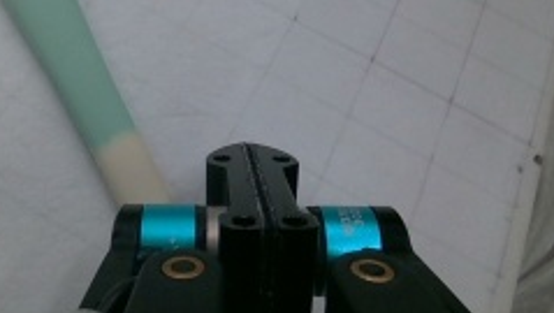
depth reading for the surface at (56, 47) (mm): 114
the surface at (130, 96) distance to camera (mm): 118
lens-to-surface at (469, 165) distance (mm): 139
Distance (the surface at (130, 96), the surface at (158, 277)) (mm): 64
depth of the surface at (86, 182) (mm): 107
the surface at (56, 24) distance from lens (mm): 116
